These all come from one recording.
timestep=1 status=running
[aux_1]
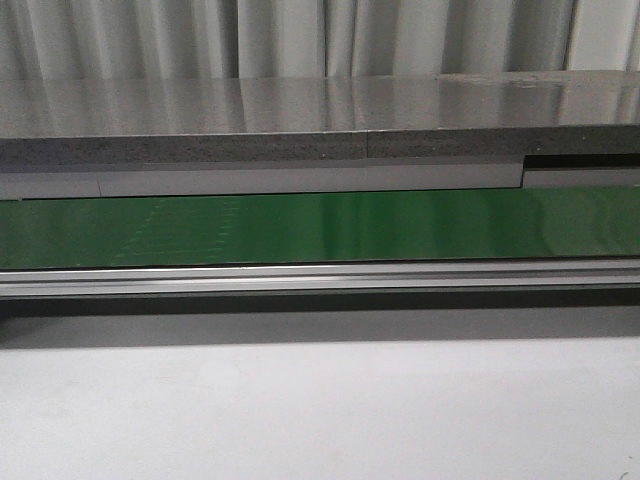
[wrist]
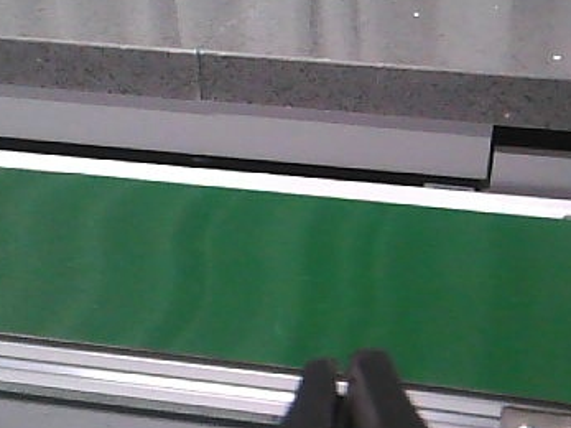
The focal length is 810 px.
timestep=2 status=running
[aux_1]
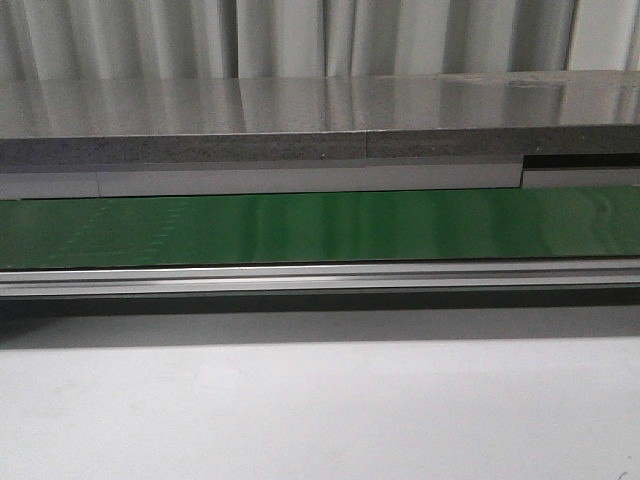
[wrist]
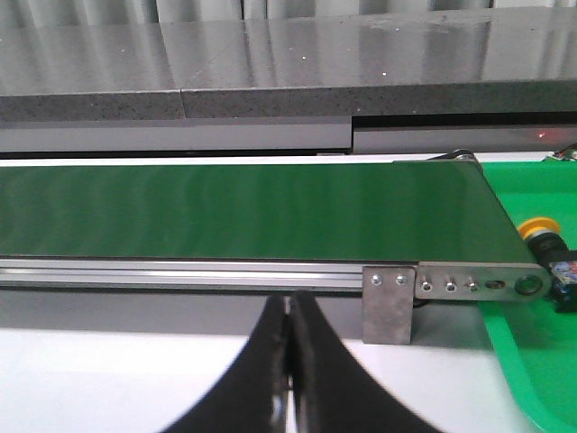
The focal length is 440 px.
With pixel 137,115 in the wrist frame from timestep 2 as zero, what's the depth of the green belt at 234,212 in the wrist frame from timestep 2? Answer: -0.245 meters
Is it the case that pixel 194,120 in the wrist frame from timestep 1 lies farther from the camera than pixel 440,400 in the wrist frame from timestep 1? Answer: yes
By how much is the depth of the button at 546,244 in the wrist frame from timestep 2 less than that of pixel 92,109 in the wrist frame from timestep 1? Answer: 0.294 meters
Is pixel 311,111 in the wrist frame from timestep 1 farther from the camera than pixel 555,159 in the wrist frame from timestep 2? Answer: yes
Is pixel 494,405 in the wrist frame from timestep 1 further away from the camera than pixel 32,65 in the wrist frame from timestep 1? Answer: no
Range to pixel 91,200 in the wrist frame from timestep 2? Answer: 0.385 meters
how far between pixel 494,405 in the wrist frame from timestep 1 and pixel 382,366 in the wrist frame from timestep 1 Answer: 0.204 meters
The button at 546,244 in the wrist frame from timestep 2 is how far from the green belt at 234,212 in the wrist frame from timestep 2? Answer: 0.250 meters
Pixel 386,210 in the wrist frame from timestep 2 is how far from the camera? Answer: 0.343 meters
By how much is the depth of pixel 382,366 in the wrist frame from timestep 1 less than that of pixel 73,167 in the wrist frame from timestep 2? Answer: 0.341 meters
